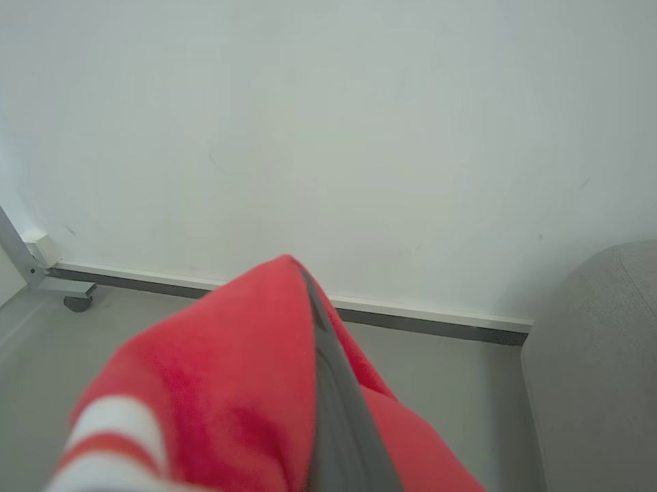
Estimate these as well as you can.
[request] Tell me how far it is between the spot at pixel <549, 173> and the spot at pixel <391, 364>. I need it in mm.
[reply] 417
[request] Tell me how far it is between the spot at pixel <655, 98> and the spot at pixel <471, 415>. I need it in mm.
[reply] 517
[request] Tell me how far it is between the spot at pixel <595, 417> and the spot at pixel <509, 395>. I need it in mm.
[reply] 292
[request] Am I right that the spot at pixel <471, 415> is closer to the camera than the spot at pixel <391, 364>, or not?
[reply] Yes
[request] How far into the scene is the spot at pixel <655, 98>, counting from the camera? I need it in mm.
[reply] 448
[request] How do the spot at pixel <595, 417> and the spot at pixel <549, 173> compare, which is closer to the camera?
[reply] spot at pixel <595, 417>
